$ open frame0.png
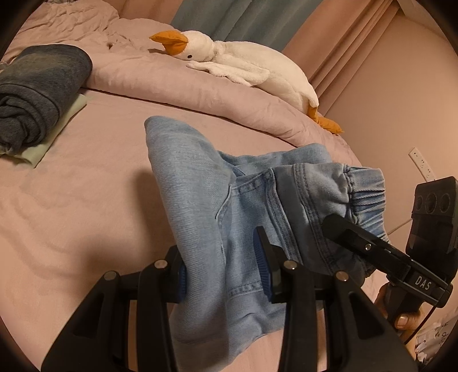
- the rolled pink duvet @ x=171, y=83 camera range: 29cm
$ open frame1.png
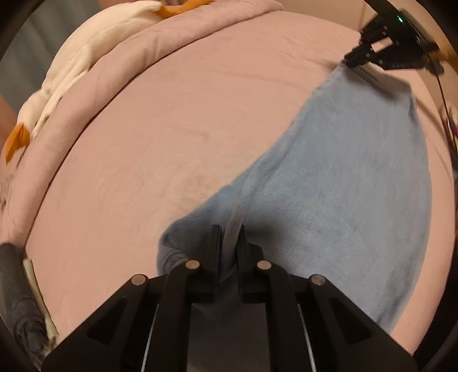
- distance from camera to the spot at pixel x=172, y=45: 27cm
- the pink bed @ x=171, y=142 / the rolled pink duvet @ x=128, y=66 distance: 23cm
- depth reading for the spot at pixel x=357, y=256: 10cm
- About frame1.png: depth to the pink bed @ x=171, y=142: 18cm
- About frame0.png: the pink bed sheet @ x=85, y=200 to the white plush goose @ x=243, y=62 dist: 55cm
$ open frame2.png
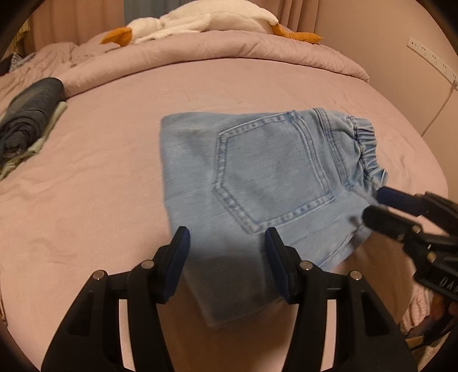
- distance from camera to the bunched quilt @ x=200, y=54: 34cm
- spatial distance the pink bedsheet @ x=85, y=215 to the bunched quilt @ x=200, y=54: 43cm
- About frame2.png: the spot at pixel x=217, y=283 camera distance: 11cm
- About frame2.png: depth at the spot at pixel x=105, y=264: 11cm
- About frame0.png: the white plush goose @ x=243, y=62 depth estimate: 45cm
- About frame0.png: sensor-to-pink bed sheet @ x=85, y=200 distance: 14cm
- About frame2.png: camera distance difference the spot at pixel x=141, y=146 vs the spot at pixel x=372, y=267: 7cm
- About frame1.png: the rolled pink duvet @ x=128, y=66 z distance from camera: 23cm
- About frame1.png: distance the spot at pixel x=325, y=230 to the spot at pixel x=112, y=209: 20cm
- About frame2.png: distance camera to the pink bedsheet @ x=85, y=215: 13cm
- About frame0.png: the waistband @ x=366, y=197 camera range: 11cm
